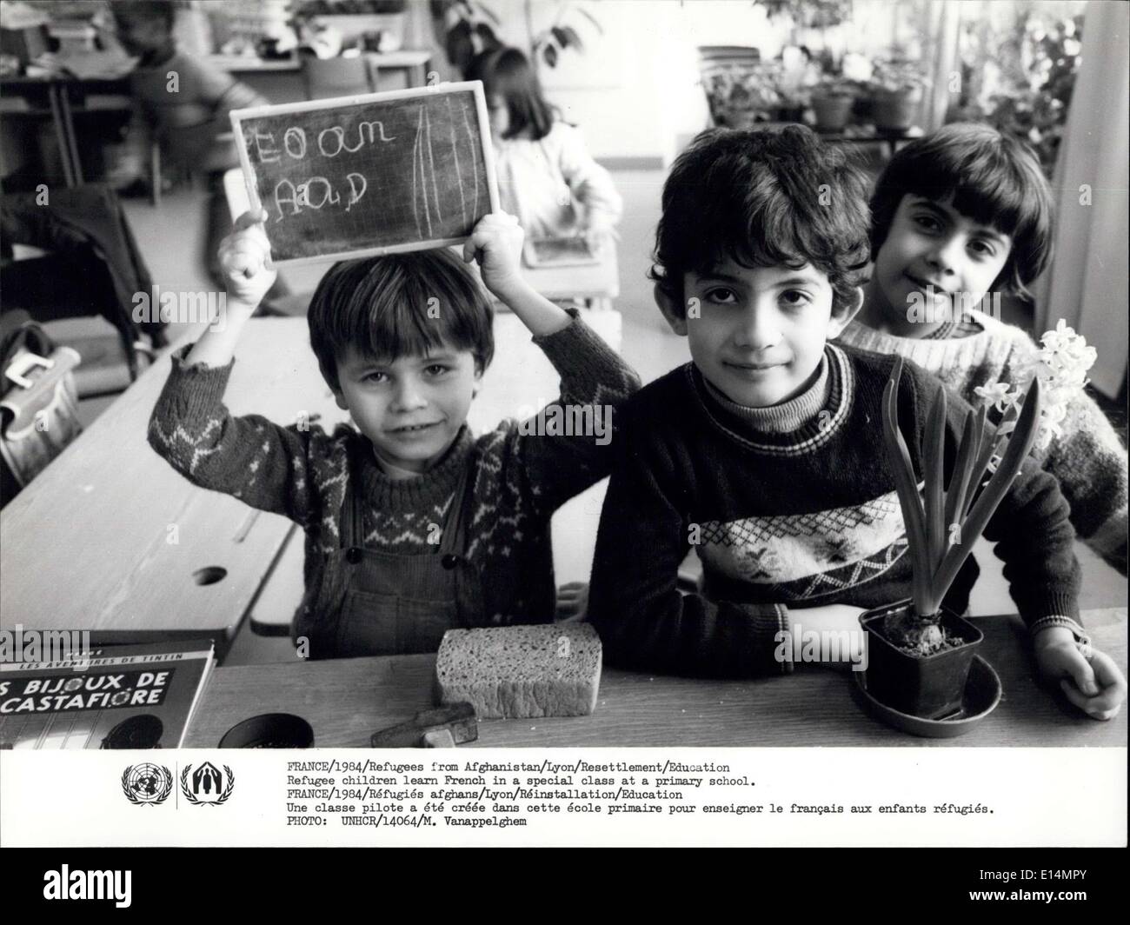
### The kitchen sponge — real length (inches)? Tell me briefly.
Somewhere around 5.1 inches.

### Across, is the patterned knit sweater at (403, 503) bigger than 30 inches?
no

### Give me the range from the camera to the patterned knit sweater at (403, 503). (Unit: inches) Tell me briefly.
I'd estimate 45.1 inches.

